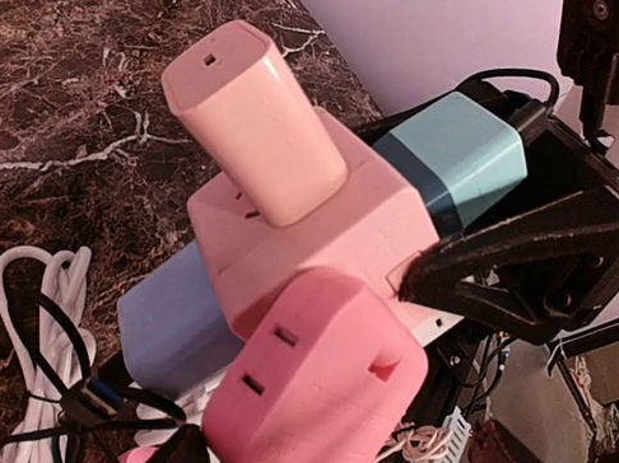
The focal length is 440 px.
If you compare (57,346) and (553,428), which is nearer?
(57,346)

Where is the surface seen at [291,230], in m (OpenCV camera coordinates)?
(-0.005, 0.000, 0.112)

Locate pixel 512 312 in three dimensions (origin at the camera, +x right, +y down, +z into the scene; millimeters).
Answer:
(71, 29, 140)

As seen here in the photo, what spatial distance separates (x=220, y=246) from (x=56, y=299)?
162mm

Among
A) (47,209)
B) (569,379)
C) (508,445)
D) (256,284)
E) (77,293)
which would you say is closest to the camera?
(508,445)

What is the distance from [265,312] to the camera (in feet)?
0.352

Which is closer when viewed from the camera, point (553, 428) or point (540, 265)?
point (540, 265)

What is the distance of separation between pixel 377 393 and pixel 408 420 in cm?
34.0

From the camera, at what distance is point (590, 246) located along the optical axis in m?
0.117

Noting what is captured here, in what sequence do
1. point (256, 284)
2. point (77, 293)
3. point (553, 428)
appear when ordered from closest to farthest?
point (256, 284), point (77, 293), point (553, 428)

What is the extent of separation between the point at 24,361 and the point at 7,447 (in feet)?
0.171

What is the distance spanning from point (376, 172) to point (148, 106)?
30.6 centimetres

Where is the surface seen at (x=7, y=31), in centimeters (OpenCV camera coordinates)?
(-25.5, -16.2, 27.7)

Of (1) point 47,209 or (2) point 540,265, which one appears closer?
(2) point 540,265

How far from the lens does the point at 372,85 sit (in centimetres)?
70.9

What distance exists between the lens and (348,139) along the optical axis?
12.1 centimetres

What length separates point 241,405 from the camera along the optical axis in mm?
90

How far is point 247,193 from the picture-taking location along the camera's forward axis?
0.107m

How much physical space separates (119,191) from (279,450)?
268 mm

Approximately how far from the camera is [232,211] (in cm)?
12.8

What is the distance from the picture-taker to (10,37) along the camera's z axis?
279 millimetres

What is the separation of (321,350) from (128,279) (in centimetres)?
23.4

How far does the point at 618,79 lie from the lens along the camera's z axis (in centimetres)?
11.3
